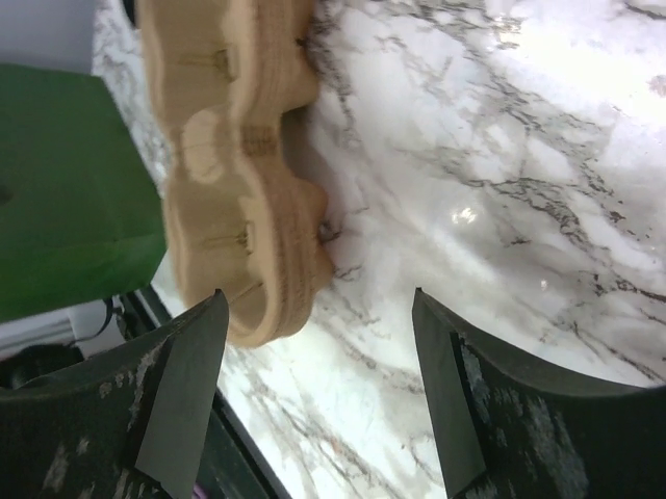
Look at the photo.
The z-distance from the camera to the point at <519, 123> is 6.6 inches.
Relative to the camera, the point at <444, 147> sits at a depth of 7.5 inches.
Depth comparison of the point at <188, 204> and the point at <139, 307>: the farther is the point at <139, 307>.
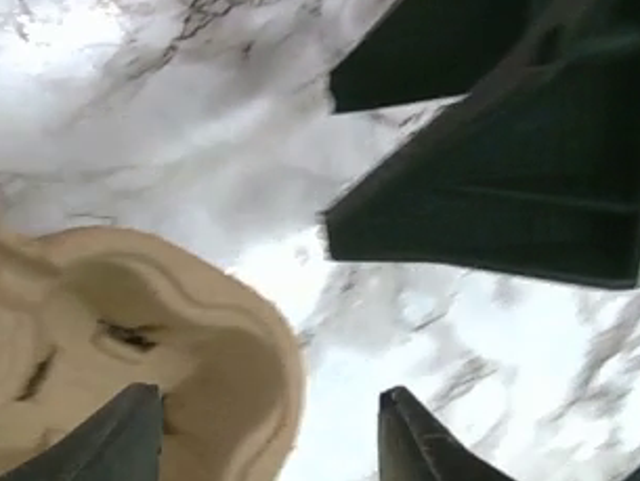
The z-distance from the camera to the point at <147, 410> is 5.2 inches.
Relative to the camera, the point at <605, 30> sits at a depth of 6.6 inches.
Depth comparison of the point at <355, 244> and the point at <177, 150>: the farther is the point at <177, 150>.
